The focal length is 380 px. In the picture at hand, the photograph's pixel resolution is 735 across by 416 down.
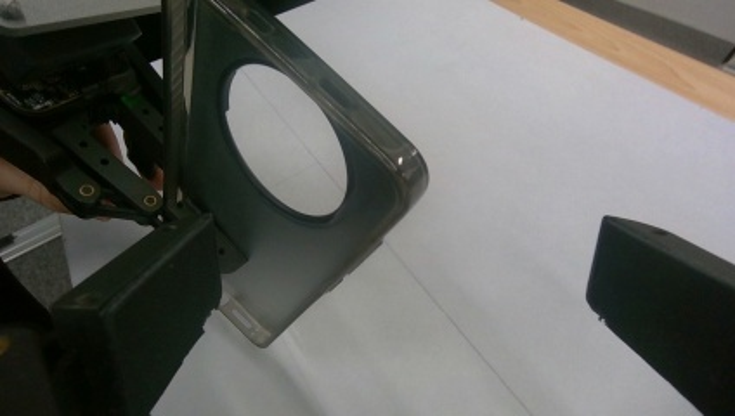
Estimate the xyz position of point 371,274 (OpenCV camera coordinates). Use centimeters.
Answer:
(0.3, 4.6, 25.7)

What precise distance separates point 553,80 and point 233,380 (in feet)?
1.220

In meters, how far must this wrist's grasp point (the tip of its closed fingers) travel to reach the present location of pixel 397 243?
0.159

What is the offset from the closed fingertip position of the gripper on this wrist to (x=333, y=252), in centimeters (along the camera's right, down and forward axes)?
(-2.0, 0.8, 1.2)

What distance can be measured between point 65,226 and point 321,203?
0.673ft

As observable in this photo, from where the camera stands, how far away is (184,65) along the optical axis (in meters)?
0.123

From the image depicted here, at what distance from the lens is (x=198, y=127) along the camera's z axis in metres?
0.137

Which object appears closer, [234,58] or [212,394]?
[234,58]

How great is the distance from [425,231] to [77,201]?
0.202m

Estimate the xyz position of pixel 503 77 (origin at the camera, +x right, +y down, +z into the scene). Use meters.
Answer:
(0.135, -0.129, 0.372)

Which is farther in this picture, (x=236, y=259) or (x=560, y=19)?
(x=560, y=19)

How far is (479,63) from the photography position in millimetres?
387

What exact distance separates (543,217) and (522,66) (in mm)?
185

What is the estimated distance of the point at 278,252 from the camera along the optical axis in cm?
15.0

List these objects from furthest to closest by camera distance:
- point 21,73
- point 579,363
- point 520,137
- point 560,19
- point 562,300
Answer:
point 560,19
point 520,137
point 562,300
point 579,363
point 21,73

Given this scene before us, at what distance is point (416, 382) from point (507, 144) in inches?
8.08

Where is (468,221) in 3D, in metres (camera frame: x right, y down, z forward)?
(0.075, 0.010, 0.276)

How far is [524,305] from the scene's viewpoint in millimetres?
237

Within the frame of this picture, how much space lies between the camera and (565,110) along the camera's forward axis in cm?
33.8

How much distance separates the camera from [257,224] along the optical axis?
15.0 centimetres

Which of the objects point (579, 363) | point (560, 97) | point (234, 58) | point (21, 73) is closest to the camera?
point (234, 58)

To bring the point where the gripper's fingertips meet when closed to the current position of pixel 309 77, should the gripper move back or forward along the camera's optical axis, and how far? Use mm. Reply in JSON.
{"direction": "back", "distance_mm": 22}

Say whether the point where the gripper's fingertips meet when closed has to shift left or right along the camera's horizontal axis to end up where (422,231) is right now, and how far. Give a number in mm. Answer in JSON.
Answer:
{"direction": "right", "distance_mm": 31}

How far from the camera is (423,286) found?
0.817ft

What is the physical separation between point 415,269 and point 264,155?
168 millimetres

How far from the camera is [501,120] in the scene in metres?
0.336

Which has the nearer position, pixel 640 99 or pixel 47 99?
pixel 47 99
